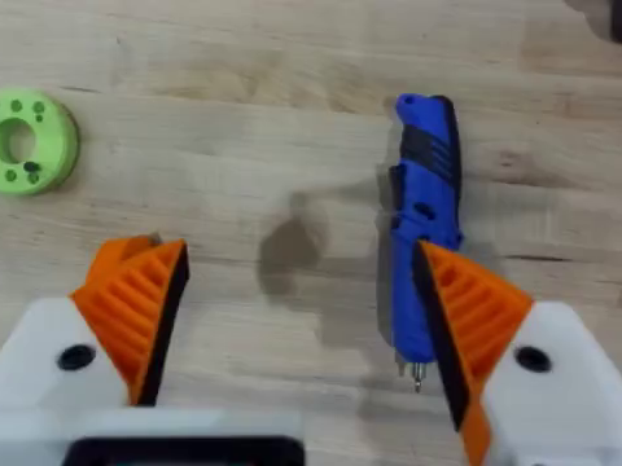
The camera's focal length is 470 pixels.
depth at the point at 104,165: 40.1 cm.
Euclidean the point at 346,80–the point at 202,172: 14.3 cm.
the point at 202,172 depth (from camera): 39.9 cm.
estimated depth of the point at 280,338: 40.2 cm.
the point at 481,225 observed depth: 39.5 cm.
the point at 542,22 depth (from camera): 38.9 cm.
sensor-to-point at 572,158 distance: 39.1 cm.
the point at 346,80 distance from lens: 39.4 cm.
